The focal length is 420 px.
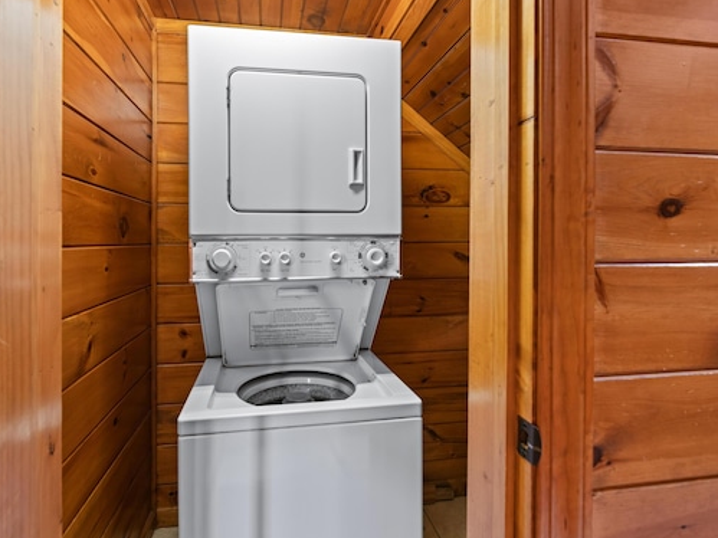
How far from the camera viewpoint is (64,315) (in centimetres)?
110

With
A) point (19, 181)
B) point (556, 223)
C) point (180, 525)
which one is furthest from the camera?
point (180, 525)

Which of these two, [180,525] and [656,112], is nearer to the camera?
[656,112]

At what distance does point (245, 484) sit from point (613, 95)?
126 cm

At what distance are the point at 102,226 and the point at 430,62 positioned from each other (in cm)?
153

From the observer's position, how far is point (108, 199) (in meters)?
1.43

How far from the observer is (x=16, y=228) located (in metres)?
0.46

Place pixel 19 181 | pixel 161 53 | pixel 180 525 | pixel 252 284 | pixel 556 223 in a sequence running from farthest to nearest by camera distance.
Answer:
pixel 161 53
pixel 252 284
pixel 180 525
pixel 556 223
pixel 19 181

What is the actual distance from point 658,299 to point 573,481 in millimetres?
310

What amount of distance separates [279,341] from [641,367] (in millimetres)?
1218

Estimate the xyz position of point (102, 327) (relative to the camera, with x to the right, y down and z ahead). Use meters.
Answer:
(-0.89, 0.20, 1.39)

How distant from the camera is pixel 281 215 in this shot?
4.69 feet

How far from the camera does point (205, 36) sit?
4.38 ft

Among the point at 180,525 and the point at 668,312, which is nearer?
the point at 668,312

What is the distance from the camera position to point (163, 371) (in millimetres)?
1993

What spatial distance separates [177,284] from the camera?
2.00 metres

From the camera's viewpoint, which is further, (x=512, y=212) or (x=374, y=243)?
(x=374, y=243)

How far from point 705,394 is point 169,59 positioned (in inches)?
89.8

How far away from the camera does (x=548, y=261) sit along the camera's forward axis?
0.63 meters

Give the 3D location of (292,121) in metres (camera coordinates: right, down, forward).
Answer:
(-0.24, -0.52, 1.42)

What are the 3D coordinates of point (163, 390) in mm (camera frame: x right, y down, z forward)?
(-969, 597, 1995)

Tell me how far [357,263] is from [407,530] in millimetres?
867

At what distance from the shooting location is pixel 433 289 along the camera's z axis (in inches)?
87.7
